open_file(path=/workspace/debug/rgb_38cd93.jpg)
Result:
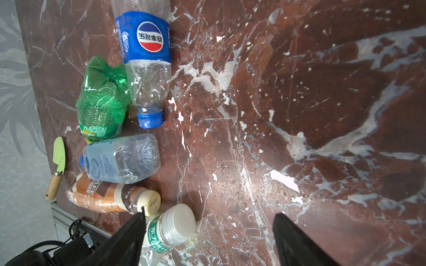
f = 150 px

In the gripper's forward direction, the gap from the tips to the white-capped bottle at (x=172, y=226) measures 0.049 m.
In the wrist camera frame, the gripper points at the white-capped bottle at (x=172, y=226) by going down.
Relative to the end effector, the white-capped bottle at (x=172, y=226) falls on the left.
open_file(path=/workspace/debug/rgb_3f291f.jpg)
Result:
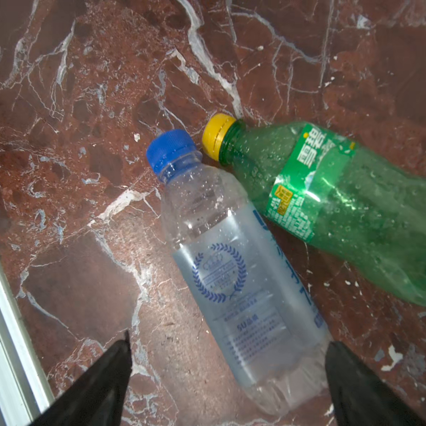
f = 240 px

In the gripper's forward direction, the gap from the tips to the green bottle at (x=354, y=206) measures 0.045 m.
